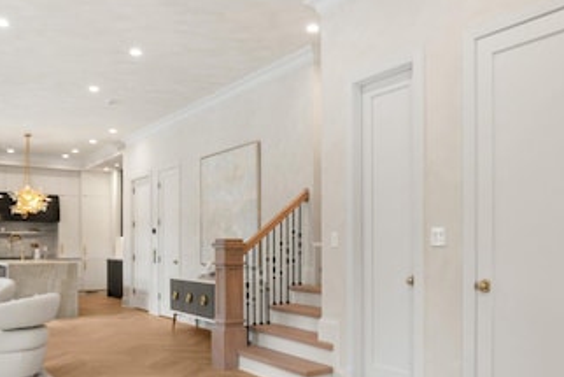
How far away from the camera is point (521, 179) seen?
318cm

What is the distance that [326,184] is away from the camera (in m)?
4.67

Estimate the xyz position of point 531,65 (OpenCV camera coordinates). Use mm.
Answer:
(1391, -671, 3182)

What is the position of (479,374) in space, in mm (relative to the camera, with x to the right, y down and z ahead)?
(1201, 1132, 3302)

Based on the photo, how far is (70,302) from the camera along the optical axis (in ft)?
29.9

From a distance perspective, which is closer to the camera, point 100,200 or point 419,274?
point 419,274

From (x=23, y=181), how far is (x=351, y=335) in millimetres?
11068

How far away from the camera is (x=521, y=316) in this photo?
10.2 feet

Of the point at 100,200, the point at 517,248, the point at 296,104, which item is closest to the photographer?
the point at 517,248

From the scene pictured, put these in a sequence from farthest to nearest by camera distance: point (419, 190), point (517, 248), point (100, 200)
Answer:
point (100, 200)
point (419, 190)
point (517, 248)

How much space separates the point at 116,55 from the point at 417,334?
439cm

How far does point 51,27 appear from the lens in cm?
547

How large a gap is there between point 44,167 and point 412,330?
1144 centimetres

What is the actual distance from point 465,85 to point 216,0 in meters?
2.35

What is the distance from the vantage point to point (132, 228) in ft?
35.3

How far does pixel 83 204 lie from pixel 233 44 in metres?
9.09

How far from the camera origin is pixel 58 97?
797cm

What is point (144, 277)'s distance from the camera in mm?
10040

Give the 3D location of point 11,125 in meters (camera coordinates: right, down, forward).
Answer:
(-4.53, -1.02, 9.79)

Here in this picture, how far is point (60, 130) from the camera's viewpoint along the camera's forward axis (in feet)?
33.3

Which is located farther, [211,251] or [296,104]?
[211,251]

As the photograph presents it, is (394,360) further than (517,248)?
Yes

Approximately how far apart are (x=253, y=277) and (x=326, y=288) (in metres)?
1.23
